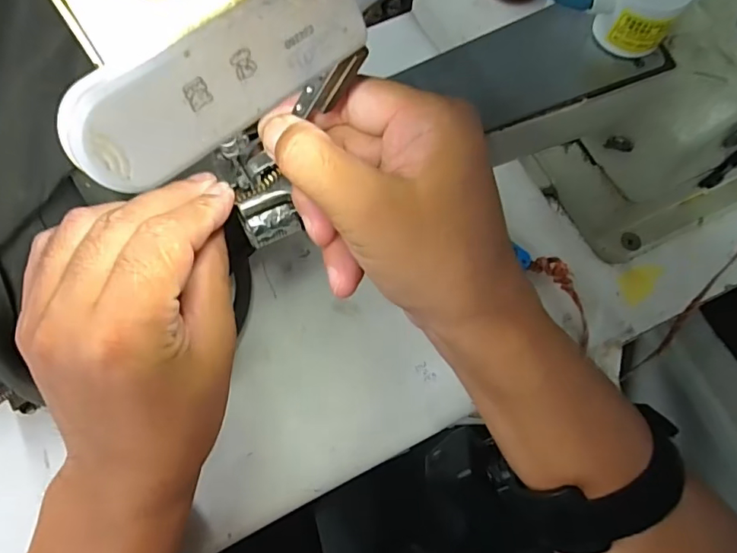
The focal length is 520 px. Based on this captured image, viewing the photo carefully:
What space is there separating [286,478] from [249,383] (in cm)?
6.6

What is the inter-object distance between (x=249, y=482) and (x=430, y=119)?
244 mm

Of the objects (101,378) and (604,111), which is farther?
(604,111)

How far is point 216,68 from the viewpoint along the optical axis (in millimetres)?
116

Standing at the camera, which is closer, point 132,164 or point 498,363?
point 132,164

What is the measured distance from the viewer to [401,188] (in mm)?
192

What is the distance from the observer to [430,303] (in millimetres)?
200

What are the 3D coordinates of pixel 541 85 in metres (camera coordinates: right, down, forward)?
(0.088, -0.097, 0.269)

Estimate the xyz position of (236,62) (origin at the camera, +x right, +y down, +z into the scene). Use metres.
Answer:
(-0.030, -0.048, 0.118)

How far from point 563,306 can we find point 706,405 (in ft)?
1.126

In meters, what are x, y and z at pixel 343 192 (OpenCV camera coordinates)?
(-0.009, -0.031, 0.191)

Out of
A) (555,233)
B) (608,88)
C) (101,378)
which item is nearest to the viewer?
(101,378)

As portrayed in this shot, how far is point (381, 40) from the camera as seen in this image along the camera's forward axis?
46.7 cm

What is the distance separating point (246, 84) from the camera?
0.399 ft

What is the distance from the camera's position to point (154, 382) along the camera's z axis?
177 millimetres

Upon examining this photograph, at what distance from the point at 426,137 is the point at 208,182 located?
100 millimetres

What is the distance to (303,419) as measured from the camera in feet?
1.108

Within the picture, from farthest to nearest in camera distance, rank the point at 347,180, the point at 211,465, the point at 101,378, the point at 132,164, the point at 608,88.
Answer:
the point at 211,465 → the point at 608,88 → the point at 347,180 → the point at 101,378 → the point at 132,164

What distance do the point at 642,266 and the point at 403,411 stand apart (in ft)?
0.731

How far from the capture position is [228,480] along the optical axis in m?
0.317

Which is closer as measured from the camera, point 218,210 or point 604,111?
point 218,210

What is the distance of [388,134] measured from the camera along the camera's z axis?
21.0cm
